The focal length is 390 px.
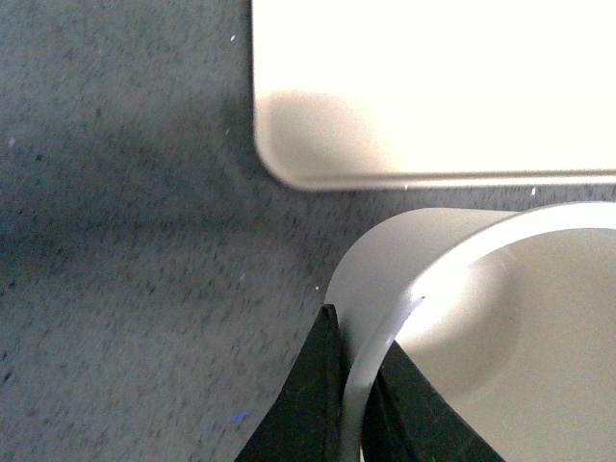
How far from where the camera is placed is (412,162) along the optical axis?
0.231 m

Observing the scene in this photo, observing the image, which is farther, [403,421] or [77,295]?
[77,295]

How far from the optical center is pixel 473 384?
0.515 ft

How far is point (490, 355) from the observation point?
0.522 ft

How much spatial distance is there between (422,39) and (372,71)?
0.041 meters

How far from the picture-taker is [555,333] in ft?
0.461

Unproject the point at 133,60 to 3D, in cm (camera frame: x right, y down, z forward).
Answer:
(-10.6, -10.7, 23.1)

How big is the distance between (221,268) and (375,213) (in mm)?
94

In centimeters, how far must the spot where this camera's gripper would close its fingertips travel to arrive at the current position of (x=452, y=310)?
8.3

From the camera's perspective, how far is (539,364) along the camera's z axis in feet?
0.470

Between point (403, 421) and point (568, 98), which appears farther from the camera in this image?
point (568, 98)

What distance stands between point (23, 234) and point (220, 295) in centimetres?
11.5

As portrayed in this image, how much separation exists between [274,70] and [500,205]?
15.9 centimetres

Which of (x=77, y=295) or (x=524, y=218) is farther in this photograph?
(x=77, y=295)

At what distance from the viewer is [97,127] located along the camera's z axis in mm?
223

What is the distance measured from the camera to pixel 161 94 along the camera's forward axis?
0.750ft

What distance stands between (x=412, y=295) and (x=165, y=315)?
0.573ft

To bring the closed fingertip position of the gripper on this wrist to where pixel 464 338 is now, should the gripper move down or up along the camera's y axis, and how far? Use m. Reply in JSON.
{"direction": "down", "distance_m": 0.022}

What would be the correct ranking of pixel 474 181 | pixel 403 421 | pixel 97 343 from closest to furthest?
pixel 403 421, pixel 97 343, pixel 474 181

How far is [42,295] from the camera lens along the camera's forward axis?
207 millimetres

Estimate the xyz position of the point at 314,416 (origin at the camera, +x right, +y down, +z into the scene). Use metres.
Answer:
(0.001, 0.030, 0.064)

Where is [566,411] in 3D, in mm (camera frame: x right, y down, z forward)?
(86, 58, 127)

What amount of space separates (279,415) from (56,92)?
0.244 metres

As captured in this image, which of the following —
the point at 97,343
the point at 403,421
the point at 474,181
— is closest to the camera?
the point at 403,421

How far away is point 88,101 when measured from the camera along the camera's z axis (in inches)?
8.86

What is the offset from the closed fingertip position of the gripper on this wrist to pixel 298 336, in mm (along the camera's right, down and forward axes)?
(-14, 34, 111)

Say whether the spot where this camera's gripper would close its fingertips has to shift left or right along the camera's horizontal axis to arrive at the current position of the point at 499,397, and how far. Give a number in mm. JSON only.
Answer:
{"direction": "right", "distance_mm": 66}
